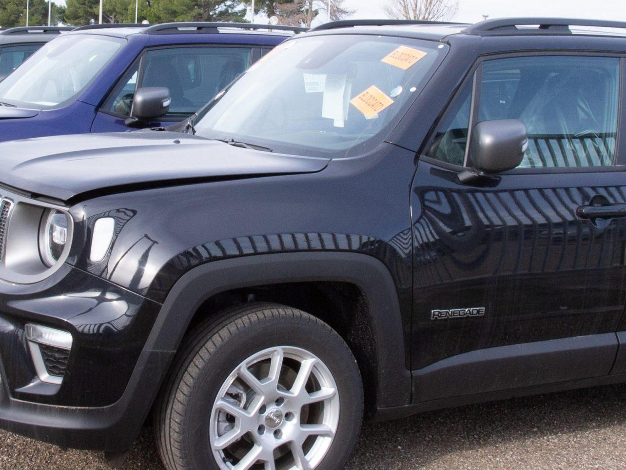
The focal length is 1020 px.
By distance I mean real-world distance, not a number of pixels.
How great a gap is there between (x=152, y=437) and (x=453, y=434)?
1.35m

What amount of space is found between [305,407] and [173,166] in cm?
99

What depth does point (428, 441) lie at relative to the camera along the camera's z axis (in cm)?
454

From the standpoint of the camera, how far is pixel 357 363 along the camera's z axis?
12.4 feet

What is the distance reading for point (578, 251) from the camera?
414cm

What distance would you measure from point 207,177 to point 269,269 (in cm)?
39

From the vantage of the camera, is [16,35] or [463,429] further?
[16,35]

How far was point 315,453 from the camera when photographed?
12.1 ft

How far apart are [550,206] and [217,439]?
162 centimetres

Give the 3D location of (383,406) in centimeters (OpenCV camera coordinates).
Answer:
(26, 64, 382)

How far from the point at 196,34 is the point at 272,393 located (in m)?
4.24

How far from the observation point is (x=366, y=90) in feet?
13.8

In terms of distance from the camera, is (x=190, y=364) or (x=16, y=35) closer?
(x=190, y=364)

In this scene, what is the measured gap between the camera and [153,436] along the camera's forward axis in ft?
14.4

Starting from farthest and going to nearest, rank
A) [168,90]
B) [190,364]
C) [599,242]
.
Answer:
[168,90] > [599,242] > [190,364]

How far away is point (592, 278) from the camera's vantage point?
4.18m

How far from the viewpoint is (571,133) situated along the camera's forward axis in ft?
14.1

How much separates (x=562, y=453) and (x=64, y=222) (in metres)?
2.40

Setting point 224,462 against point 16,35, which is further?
point 16,35

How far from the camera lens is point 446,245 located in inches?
151

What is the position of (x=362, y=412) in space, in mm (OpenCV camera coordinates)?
(179, 645, 3756)

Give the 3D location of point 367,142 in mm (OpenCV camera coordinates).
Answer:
(208, -352, 3890)

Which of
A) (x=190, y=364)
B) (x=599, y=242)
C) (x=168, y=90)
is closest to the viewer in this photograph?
(x=190, y=364)
